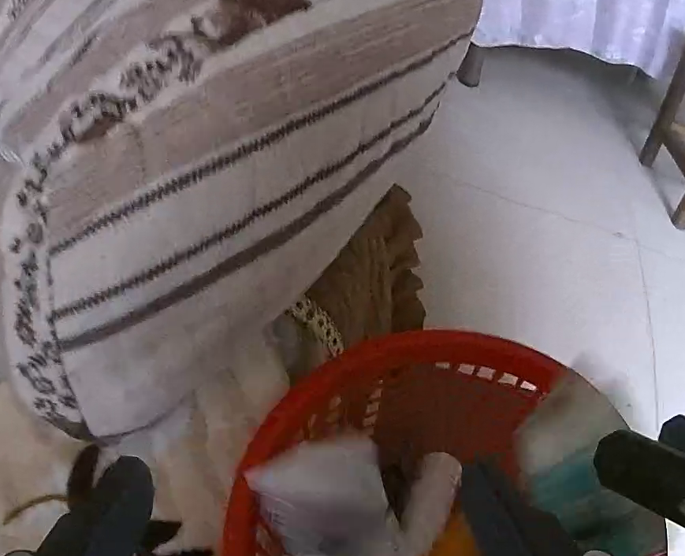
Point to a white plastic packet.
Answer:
(333, 518)

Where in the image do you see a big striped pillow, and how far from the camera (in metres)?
[193, 124], 0.147 metres

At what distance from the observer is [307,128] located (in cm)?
16.7

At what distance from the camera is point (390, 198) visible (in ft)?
1.130

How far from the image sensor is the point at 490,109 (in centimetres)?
135.1

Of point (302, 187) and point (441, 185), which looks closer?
point (302, 187)

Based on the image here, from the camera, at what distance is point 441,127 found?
1239 millimetres

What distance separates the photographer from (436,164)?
1.114m

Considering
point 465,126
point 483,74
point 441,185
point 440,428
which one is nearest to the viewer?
point 440,428

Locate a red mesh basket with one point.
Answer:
(288, 424)

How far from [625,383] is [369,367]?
0.719 metres

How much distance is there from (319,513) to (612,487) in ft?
0.384

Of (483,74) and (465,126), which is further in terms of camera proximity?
(483,74)

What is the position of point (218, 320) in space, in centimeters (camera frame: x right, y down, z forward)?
(-4.6, 1.6, 17.5)

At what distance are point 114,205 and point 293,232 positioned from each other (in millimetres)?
68

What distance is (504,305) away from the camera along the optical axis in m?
0.840

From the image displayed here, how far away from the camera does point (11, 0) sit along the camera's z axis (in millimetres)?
259

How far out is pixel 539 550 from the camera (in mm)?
74

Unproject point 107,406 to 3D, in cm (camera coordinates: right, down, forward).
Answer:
(-9.1, 4.8, 16.7)

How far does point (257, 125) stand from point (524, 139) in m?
1.262
